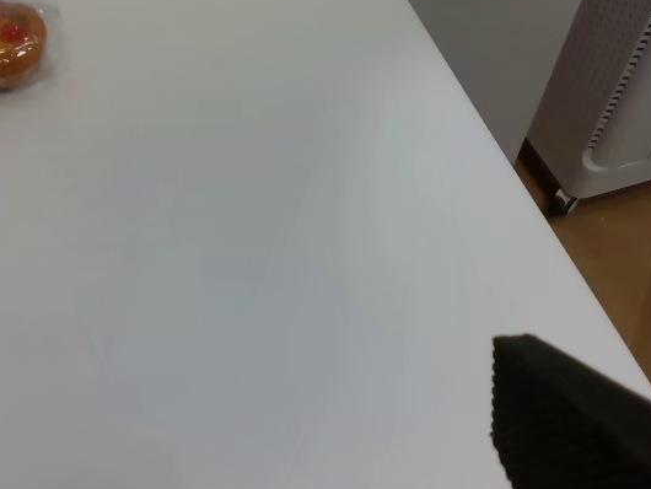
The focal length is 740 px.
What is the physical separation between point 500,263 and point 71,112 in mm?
269

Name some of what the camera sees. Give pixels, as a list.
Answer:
- white appliance (645, 65)

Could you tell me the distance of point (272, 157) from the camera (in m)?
0.428

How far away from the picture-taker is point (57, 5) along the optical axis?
51.9cm

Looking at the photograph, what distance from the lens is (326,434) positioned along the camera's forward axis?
320 mm

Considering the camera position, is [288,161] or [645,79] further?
[645,79]

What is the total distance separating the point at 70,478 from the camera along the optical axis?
0.306 meters

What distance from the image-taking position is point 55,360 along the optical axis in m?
0.341

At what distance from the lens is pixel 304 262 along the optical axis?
37.9cm

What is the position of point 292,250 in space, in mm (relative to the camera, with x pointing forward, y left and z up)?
(384, 17, -3)

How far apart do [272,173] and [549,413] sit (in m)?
0.329

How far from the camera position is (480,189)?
1.358ft

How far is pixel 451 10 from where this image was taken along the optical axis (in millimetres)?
739

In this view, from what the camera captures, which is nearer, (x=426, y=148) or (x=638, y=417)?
(x=638, y=417)

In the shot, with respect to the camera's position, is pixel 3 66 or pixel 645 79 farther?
pixel 645 79

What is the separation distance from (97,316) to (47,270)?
1.62 inches

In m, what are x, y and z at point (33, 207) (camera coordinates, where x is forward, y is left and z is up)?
(0.401, 0.158, 0.020)

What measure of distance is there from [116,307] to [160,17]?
0.244m
